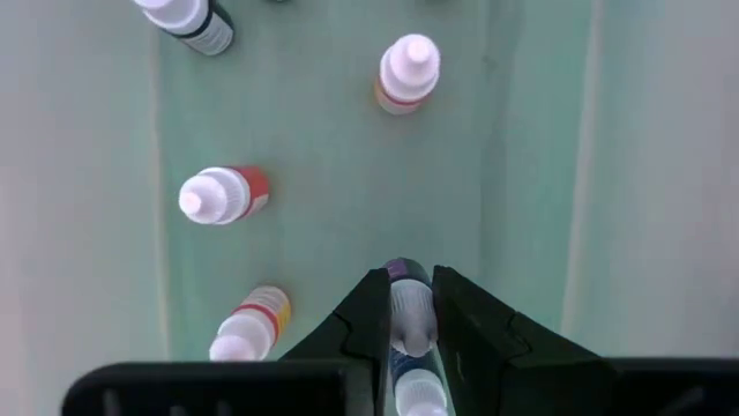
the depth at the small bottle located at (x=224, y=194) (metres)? It's about 0.111 m away.
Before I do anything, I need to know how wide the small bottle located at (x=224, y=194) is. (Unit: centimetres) Somewhere near 1.7 cm.
